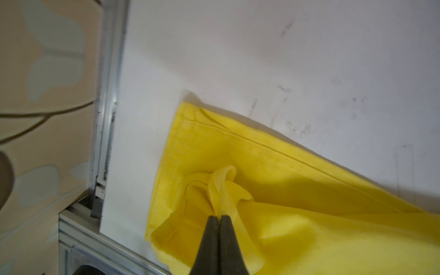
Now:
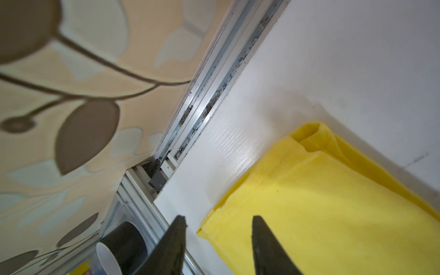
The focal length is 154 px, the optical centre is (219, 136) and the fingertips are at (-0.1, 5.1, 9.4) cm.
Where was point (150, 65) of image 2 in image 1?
[23, 100]
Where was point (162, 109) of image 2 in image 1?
[72, 138]
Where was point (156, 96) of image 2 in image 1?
[52, 128]
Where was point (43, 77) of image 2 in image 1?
out of view
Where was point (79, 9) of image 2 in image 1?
out of view
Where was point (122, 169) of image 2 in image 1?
[52, 214]
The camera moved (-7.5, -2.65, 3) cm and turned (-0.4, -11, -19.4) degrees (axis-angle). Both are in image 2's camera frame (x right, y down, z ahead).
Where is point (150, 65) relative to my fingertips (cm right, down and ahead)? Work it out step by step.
Match in image 1: (23, 100)
Lens distortion: small
Corrected for the turn = (23, 100) rotated by (0.4, 11, 19.4) degrees = (103, 58)
Shift in x = 103 - 150 = -47 px
Pixels from centre = 103 - 219 = -116 px
Depth = (focal length * move right - pixels from centre * move ahead) / shift = (154 * (-7.5) - (-116) * 3) / (-47) = (-1155 - (-348)) / (-47) = -807 / (-47) = 17.2 cm
Right of the camera: about -7.8 cm
Down from the camera: about -7.5 cm
From the fingertips = (right, down, depth) - fingertips = (-7.8, -7.5, 17.2) - (-0.1, 5.1, 9.4) = (-7.7, -12.6, 7.8) cm
Between the fingers? no
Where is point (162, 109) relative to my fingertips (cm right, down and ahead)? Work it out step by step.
Match in image 1: (72, 138)
Lens distortion: small
Corrected for the turn = (72, 138) rotated by (0.4, 11, 19.4) degrees = (126, 99)
Shift in x = 126 - 162 = -36 px
Pixels from centre = 126 - 219 = -93 px
Depth = (focal length * move right - pixels from centre * move ahead) / shift = (154 * (-7.5) - (-93) * 3) / (-36) = (-1155 - (-279)) / (-36) = -876 / (-36) = 24.3 cm
Right of the camera: about -9.0 cm
Down from the camera: about -4.1 cm
From the fingertips = (right, down, depth) - fingertips = (-9.0, -4.1, 24.3) - (-0.1, 5.1, 9.4) = (-8.9, -9.2, 14.9) cm
Between the fingers? no
